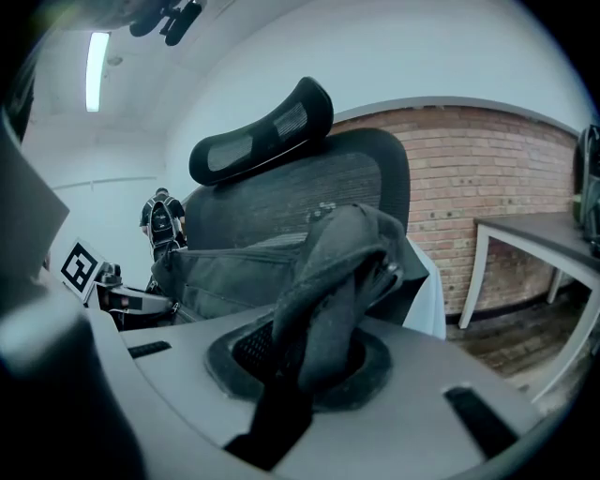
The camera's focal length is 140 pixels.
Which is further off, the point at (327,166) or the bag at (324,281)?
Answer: the point at (327,166)
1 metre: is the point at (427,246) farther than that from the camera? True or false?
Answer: false
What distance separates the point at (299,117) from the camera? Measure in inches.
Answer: 7.6 inches
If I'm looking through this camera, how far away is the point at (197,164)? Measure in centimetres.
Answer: 27.9 centimetres
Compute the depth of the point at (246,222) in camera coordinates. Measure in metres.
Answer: 0.259 metres
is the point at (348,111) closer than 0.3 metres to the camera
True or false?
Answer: false
